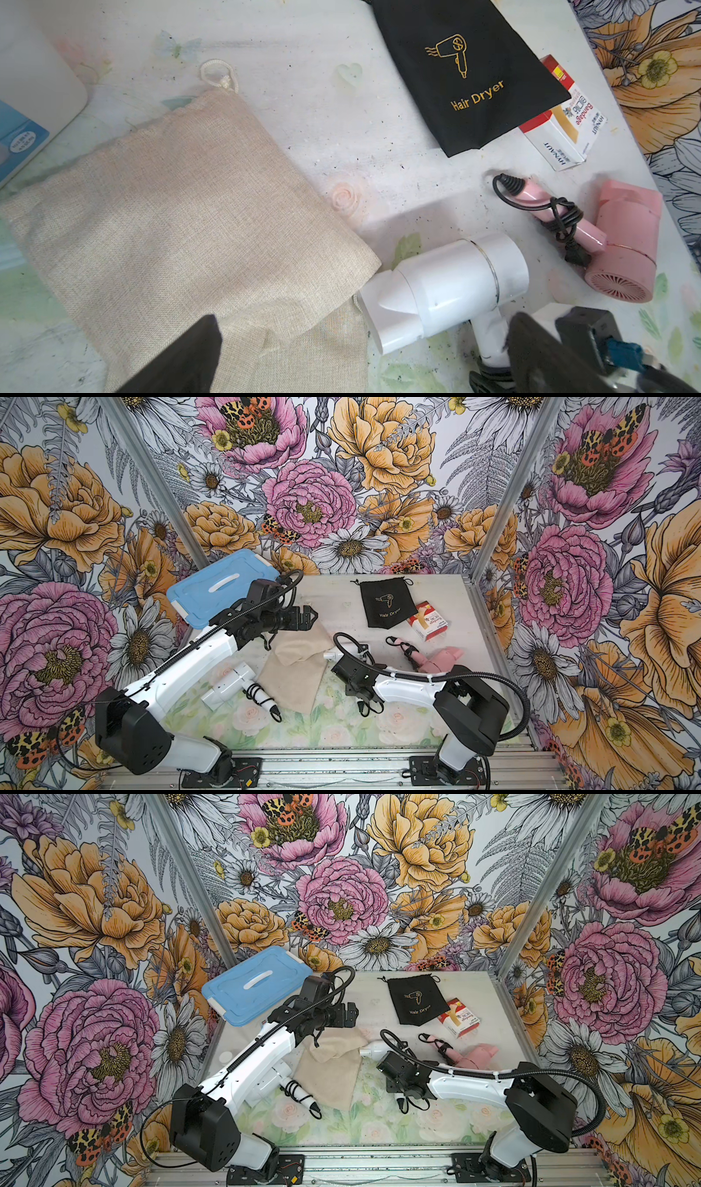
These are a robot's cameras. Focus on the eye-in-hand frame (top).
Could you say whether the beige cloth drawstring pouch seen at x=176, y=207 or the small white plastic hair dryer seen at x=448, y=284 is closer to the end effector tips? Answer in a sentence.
When the beige cloth drawstring pouch seen at x=176, y=207 and the small white plastic hair dryer seen at x=448, y=284 are compared by distance to the fingertips, the closer is the small white plastic hair dryer.

